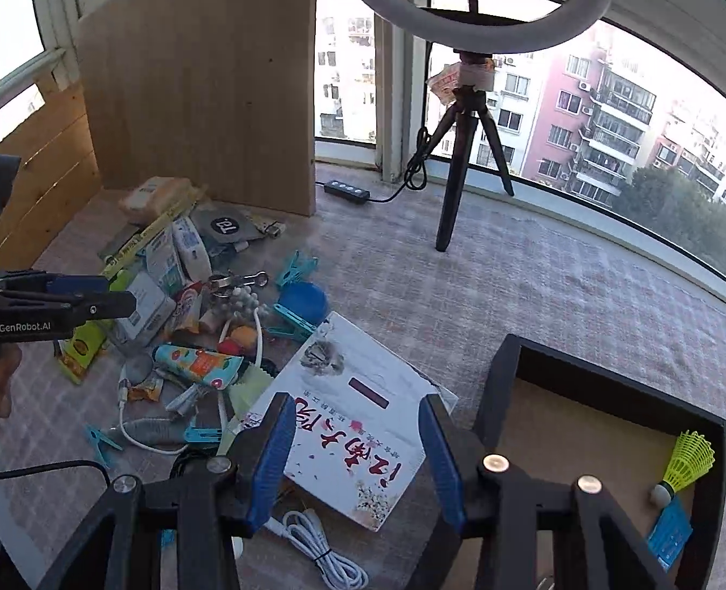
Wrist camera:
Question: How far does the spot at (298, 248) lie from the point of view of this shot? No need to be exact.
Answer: about 38 cm

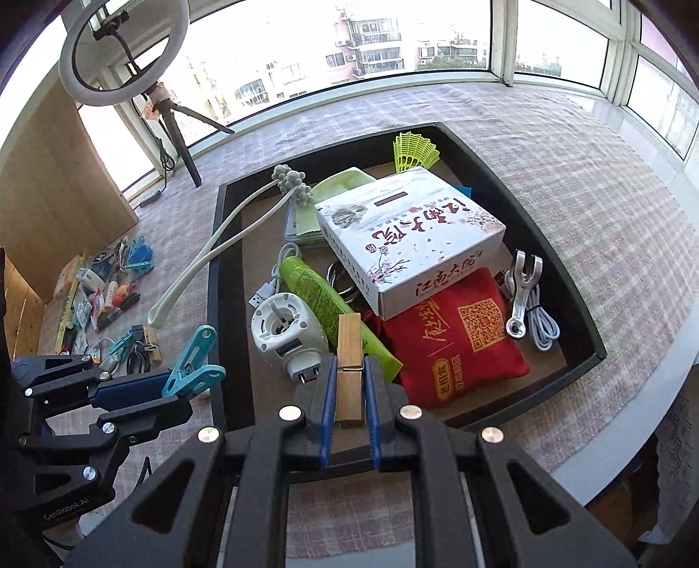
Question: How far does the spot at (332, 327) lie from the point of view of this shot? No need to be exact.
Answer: about 21 cm

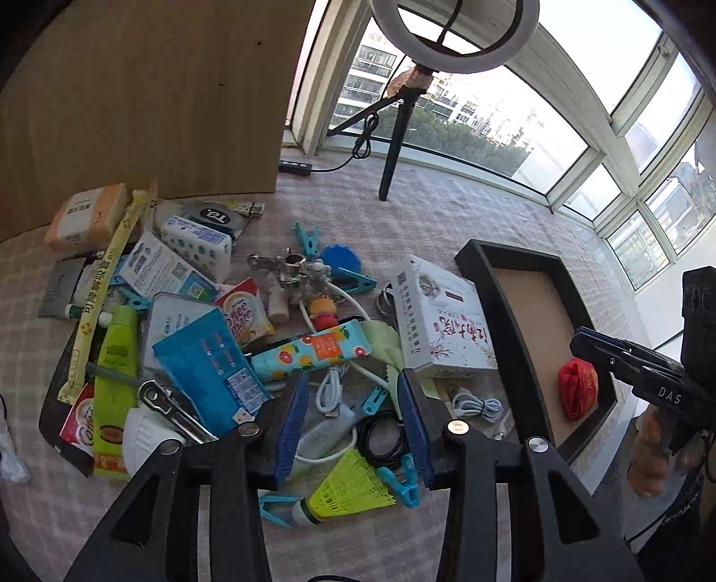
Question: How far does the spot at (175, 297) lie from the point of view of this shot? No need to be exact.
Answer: about 20 cm

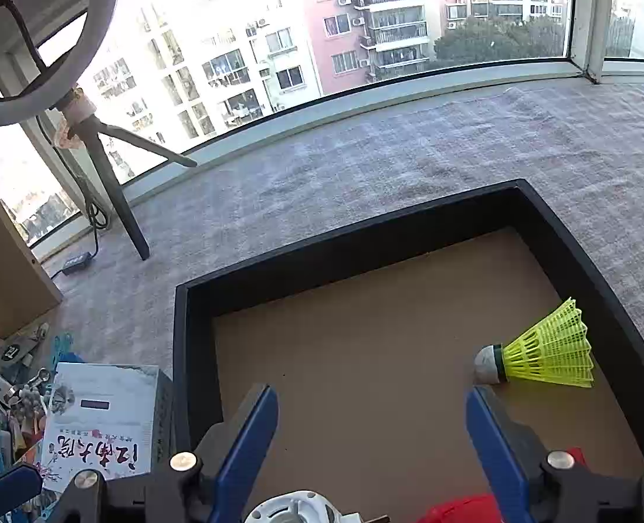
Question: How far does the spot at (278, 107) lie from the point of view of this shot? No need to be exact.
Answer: about 50 cm

